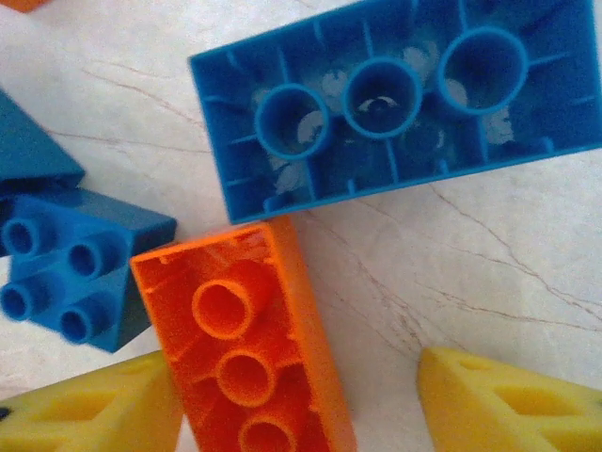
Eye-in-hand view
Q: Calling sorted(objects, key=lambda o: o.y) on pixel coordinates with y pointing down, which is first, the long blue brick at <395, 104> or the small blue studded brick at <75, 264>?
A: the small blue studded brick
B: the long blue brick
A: B: the long blue brick
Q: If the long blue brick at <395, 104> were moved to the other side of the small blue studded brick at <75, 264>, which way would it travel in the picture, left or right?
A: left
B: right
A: A: left
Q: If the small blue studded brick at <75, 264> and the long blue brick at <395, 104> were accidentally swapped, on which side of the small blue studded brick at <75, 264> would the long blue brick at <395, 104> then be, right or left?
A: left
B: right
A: A: left
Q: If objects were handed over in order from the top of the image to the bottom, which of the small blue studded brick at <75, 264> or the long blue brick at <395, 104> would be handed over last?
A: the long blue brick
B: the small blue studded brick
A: B: the small blue studded brick
